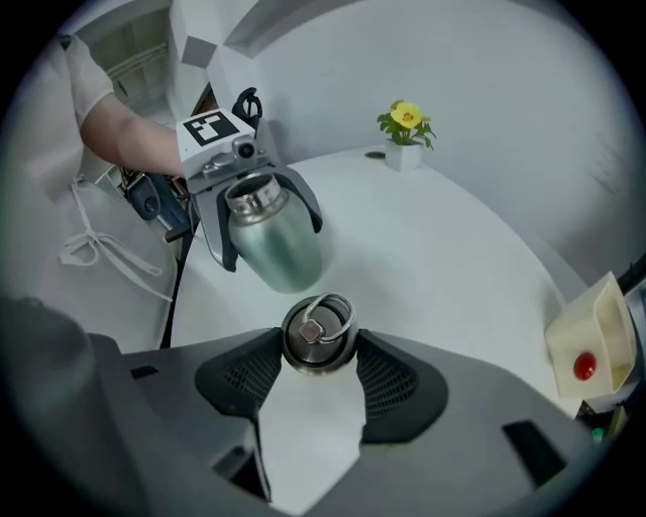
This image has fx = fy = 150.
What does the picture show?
One gripper holds an open bottle over a white table while another holds a metal lid, with a small potted flower behind them.
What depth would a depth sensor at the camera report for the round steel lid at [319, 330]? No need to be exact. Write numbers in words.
Three inches
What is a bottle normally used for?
Holding drinks
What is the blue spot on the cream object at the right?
The spot on the cream object is red, not blue.
